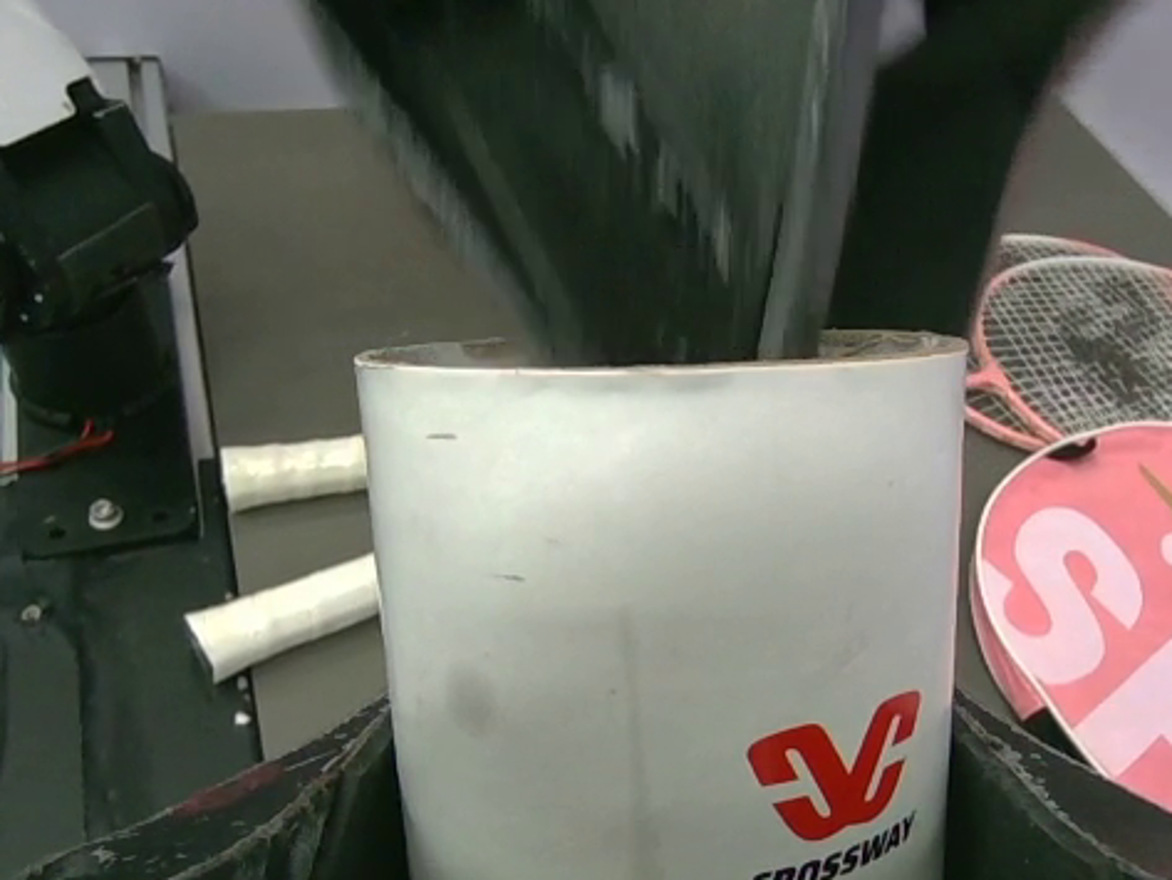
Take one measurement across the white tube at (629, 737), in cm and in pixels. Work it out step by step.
Real span ≈ 5.6 cm
Edge pixels: (397, 737), (947, 737)
Apparent span = 947 − 397 = 550 px
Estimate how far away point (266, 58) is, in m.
0.67
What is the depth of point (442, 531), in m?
0.08
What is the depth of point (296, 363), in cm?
51.2
